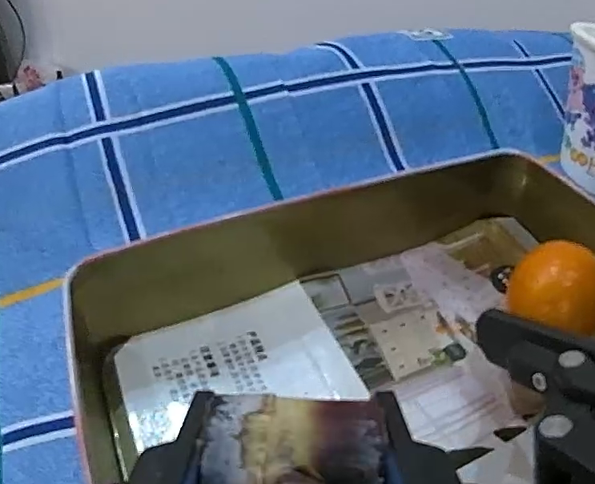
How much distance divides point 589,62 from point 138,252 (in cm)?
26.1

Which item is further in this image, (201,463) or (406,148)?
(406,148)

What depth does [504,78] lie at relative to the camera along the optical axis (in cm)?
32.0

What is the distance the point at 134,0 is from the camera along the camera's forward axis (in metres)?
1.245

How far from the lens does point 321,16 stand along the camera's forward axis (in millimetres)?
1157

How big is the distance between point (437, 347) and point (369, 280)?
4.4 centimetres

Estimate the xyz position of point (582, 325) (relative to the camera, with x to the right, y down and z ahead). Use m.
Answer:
(0.088, 0.024, 0.131)

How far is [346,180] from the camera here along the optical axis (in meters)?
0.275

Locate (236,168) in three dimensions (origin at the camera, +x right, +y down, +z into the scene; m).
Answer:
(-0.033, -0.040, 0.261)

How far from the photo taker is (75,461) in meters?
0.143

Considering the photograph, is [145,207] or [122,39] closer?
[145,207]

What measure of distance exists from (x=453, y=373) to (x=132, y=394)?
117mm

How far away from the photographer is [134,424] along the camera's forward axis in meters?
0.153

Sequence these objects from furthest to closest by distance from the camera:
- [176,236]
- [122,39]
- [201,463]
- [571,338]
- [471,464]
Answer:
[122,39]
[176,236]
[471,464]
[571,338]
[201,463]

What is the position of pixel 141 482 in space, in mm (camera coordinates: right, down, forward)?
(-29, 44, 79)

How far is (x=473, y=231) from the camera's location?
0.753 feet

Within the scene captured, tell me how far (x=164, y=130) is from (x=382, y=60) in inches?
5.68

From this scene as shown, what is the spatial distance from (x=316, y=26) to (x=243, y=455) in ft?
4.076

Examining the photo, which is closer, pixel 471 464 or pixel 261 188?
pixel 471 464

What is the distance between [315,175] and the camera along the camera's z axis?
27.0 cm

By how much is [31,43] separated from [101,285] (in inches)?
64.87

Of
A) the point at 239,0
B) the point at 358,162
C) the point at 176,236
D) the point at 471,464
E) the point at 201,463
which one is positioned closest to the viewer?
the point at 201,463

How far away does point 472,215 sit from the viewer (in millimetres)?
229
